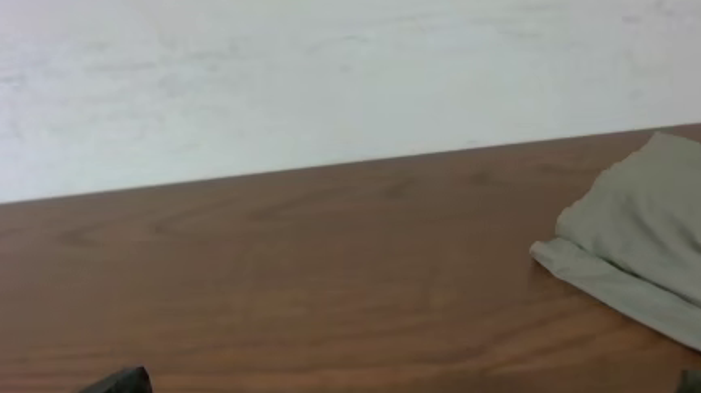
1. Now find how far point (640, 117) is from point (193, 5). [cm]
49.3
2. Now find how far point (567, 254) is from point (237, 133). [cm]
38.5
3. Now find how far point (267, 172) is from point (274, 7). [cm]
18.3
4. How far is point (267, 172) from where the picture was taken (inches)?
24.7
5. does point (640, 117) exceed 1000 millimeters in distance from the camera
no
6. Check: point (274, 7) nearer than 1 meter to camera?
yes
